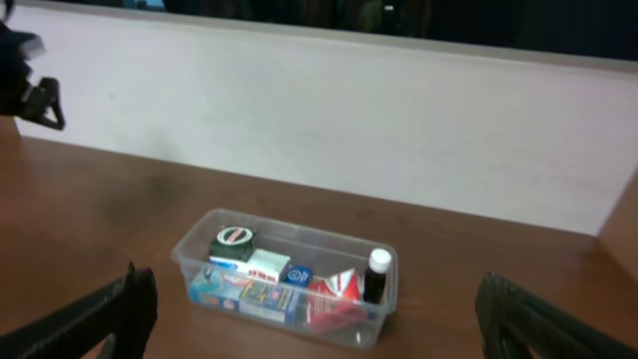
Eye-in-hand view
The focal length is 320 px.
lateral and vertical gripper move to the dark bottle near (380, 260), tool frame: Right: 0.089 m, down: 0.227 m
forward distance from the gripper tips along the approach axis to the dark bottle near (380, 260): 0.299 m
